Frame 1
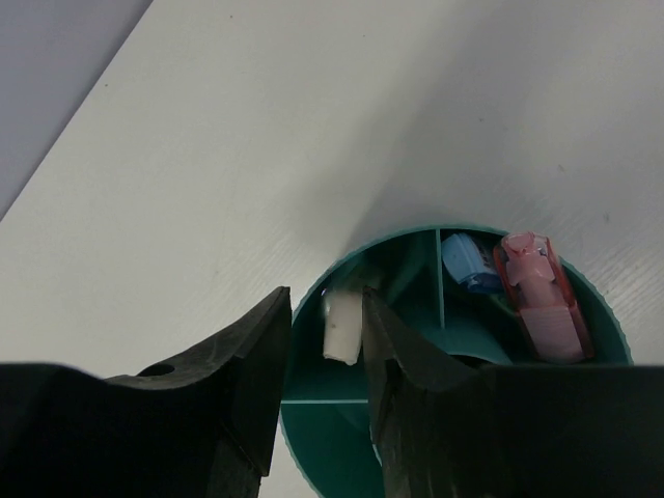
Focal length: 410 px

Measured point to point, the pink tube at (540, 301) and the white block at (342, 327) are 8.2 cm apart.
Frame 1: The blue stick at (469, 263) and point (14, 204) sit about 32.0 cm from each other.
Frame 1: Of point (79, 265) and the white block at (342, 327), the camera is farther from point (79, 265).
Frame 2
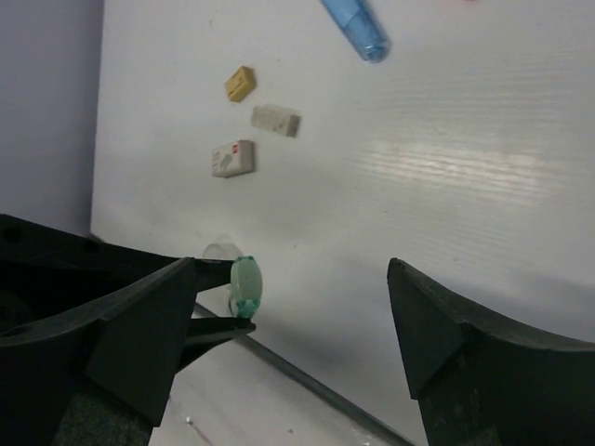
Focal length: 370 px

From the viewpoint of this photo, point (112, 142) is 63.4 cm away.
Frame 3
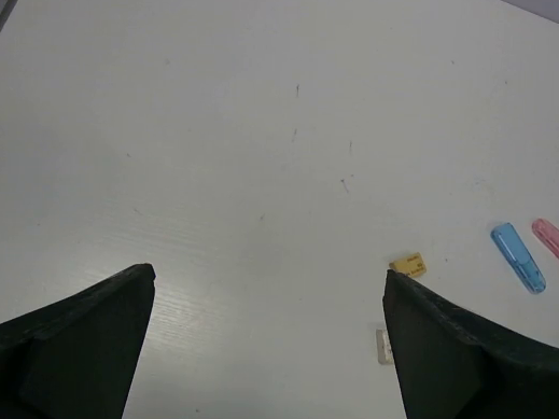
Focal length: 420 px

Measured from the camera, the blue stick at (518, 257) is 46.0 cm away.
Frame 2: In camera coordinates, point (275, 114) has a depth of 33.5 cm.
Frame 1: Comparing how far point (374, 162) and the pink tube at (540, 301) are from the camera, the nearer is the pink tube at (540, 301).
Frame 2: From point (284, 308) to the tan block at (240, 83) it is 22.8 cm.
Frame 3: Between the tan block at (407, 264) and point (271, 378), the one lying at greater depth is the tan block at (407, 264).
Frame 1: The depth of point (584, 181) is 24.1 cm.
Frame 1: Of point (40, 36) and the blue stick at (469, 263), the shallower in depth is the blue stick at (469, 263).
